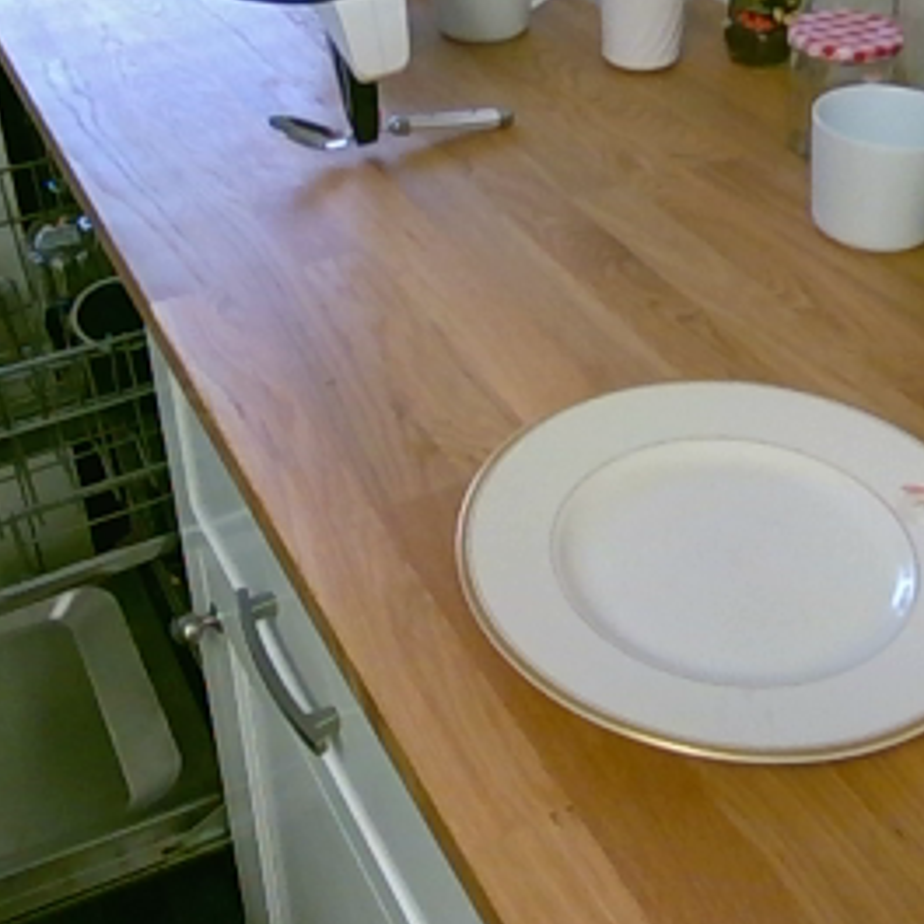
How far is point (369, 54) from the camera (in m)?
0.869
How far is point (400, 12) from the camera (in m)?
0.862
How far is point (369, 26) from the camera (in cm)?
85.9
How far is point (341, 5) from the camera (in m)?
0.849
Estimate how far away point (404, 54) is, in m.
0.878
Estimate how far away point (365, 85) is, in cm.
97.6
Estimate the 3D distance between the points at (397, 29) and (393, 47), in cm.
1.2
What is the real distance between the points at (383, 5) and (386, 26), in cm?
1.4
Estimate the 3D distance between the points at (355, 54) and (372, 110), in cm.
12.9
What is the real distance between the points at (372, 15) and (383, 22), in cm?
0.8
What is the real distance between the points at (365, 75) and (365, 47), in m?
0.020
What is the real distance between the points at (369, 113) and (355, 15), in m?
0.148
